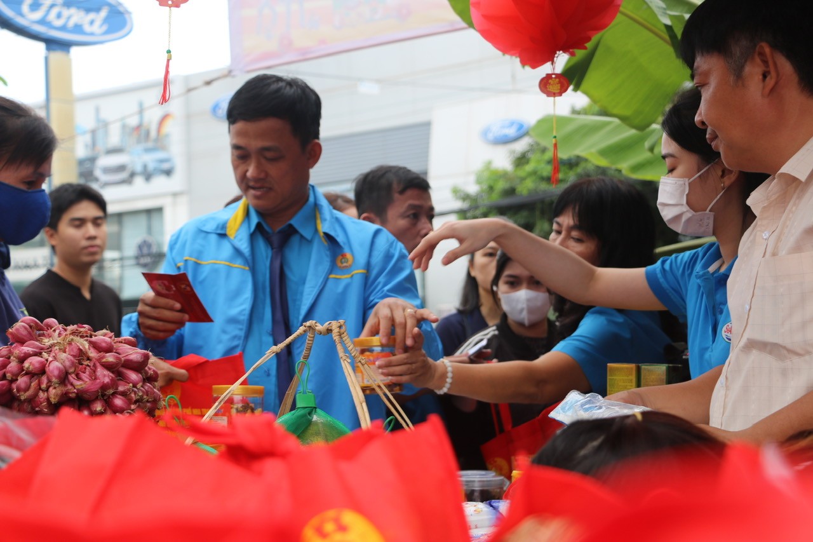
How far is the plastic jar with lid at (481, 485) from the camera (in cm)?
199.9
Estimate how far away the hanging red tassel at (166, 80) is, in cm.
231.6
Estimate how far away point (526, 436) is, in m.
2.734
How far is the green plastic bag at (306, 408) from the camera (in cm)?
166.5
